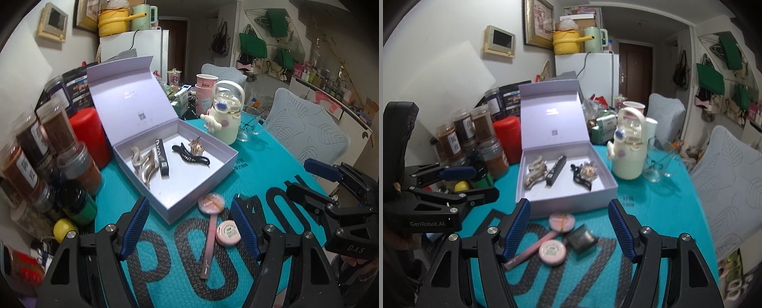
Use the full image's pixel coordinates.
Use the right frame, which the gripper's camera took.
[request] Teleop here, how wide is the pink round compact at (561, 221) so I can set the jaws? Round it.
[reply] 2 inches
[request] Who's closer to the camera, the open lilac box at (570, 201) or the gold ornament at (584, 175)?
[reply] Pretty sure it's the open lilac box.
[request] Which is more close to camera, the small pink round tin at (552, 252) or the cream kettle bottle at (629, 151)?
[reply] the small pink round tin
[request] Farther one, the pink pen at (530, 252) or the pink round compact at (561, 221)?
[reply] My answer is the pink round compact.
